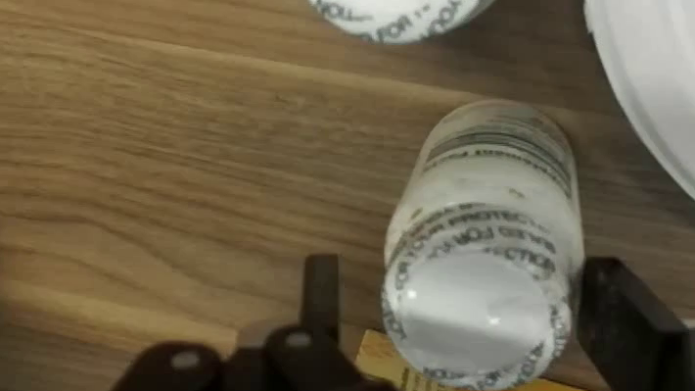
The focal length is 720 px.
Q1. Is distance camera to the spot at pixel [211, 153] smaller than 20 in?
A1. Yes.

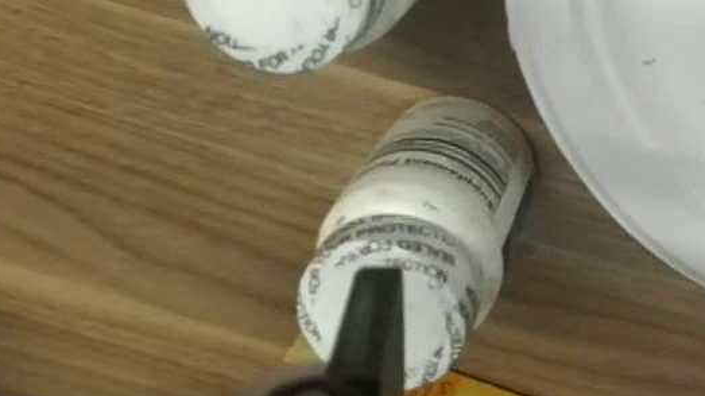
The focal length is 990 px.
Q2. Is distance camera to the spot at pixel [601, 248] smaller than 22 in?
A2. Yes.

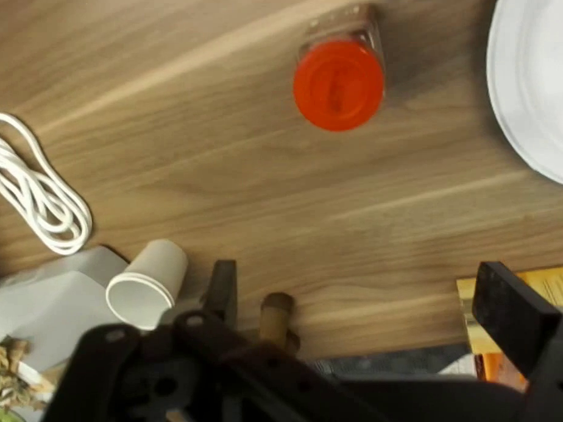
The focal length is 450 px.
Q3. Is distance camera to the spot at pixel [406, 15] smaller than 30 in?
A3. Yes.

